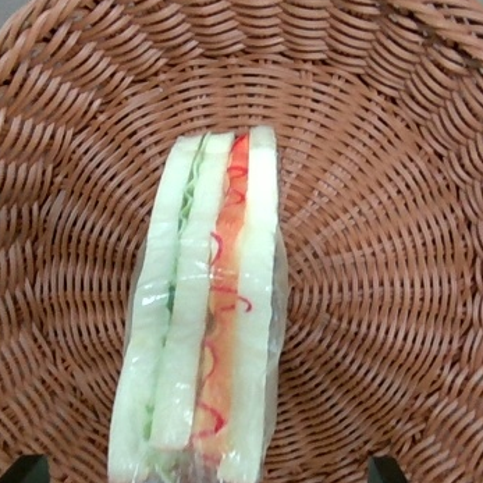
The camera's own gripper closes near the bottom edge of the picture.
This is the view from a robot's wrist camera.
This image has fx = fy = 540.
The remaining forward travel before the fingers are even with the basket @ x=439, y=216 is 0.107 m.
Measured left/right from the fingertips, the basket @ x=439, y=216 sits 0.102 m to the right.
